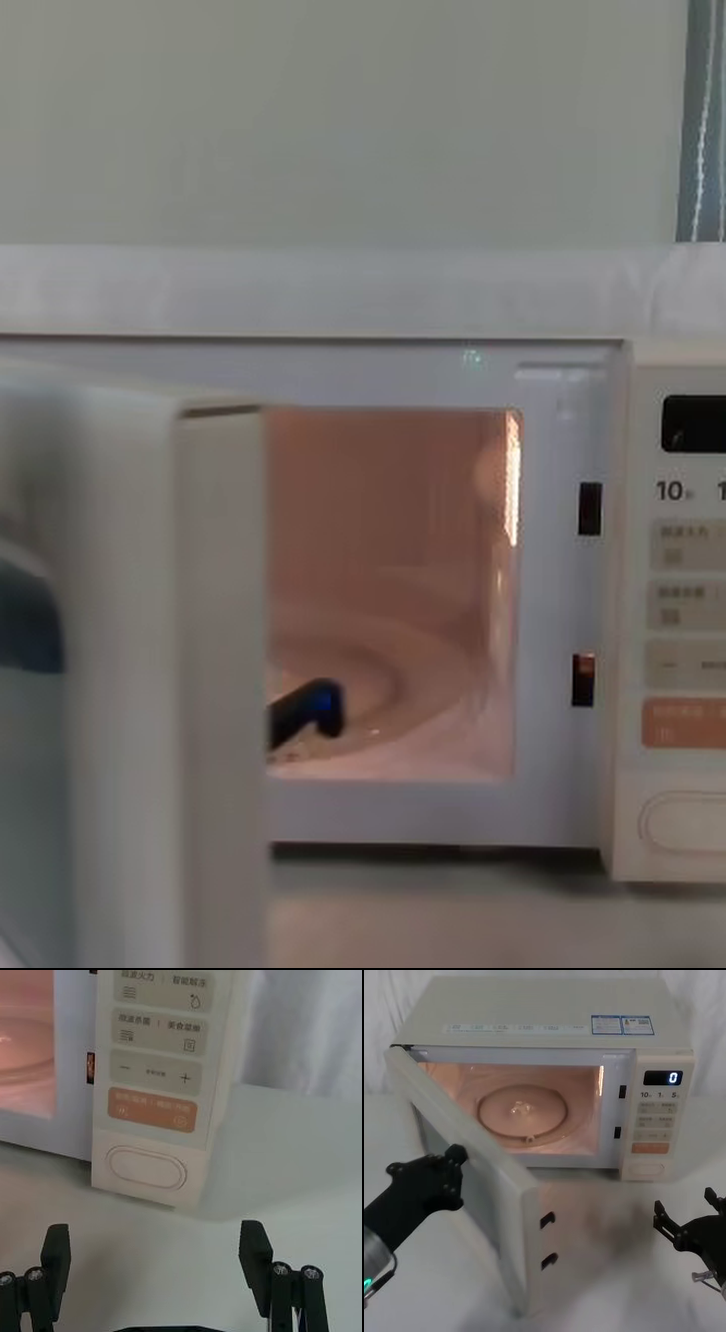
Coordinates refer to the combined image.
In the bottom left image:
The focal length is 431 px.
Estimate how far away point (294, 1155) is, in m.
0.406
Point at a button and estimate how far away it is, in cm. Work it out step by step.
Location: (145, 1168)
Endpoints: (107, 1158), (185, 1177)
Apparent size = √((185 − 107)² + (1177 − 1158)²) = 80 px
True size ≈ 5.7 cm
Depth = focal length × true size / apparent size = 431 × 5.7 / 80 = 30.7 cm
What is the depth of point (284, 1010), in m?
0.584
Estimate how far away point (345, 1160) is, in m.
0.407
